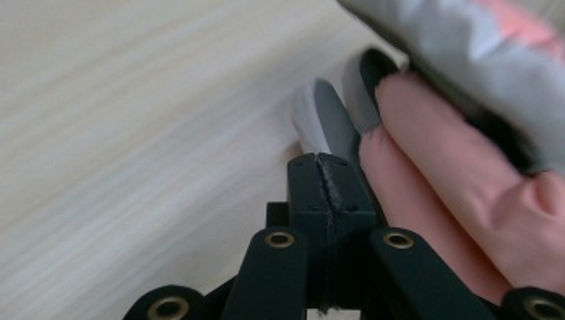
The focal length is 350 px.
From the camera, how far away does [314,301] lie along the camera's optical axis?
80mm

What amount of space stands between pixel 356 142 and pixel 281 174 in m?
0.04

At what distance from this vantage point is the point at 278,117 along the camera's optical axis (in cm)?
18.8

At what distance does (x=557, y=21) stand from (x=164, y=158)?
289mm

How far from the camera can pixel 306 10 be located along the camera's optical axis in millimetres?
224

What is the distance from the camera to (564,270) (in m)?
0.08

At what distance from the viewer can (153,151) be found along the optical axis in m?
0.17

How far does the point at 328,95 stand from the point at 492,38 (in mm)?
83

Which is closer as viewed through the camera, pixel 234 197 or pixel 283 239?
pixel 283 239

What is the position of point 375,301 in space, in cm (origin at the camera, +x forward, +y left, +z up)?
(7.2, -1.9, -2.9)

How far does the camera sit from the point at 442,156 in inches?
3.87

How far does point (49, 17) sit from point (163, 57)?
0.07 m

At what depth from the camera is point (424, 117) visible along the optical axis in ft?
0.36

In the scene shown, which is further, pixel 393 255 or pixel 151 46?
pixel 151 46

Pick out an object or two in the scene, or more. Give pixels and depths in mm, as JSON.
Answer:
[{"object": "glove", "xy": [461, 202], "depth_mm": 91}]

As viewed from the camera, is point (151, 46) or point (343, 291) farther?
point (151, 46)

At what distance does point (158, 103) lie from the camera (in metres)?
0.18

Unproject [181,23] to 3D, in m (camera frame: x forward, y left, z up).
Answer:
(0.206, 0.059, 0.080)
